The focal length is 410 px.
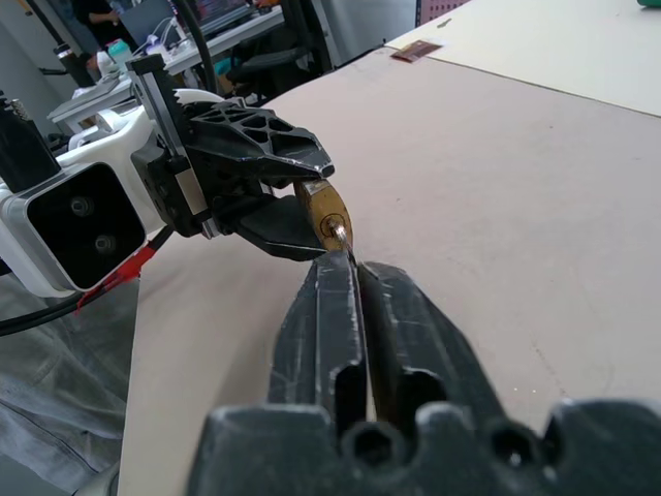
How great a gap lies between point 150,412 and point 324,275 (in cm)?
20.2

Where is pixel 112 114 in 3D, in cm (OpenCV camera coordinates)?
(-10.3, -6.4, 19.6)

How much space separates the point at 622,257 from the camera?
0.638 feet

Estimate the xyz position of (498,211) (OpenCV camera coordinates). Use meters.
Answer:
(0.107, -0.022, 0.253)

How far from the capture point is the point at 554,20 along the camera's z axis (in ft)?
1.553

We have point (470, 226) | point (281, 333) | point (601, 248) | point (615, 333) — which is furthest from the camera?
point (470, 226)

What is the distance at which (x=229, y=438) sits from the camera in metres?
0.051

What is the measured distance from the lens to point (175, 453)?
20.6cm

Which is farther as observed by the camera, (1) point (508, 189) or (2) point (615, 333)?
(1) point (508, 189)

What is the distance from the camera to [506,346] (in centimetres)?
18.1

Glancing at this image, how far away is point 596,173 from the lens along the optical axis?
0.246 metres

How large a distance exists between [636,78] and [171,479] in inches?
16.12

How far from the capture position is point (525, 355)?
17.5cm

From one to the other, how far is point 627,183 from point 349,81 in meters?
0.431

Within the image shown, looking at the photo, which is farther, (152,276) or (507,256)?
(152,276)

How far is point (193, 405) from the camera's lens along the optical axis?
0.225 meters

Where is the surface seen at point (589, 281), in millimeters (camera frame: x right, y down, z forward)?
(124, 16, 191)

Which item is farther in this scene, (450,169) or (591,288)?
(450,169)

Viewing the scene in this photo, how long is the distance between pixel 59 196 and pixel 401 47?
58.7 cm

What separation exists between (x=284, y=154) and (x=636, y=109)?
27.8 cm

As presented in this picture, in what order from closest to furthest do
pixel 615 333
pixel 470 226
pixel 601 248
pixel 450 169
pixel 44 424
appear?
pixel 615 333, pixel 601 248, pixel 470 226, pixel 450 169, pixel 44 424

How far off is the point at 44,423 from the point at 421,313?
2.689 feet

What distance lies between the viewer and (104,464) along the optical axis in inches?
29.46
